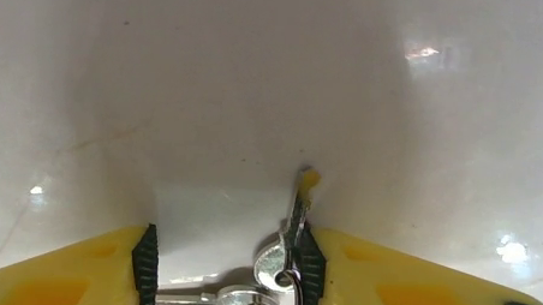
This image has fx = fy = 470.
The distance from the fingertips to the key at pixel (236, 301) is 1.5 cm.
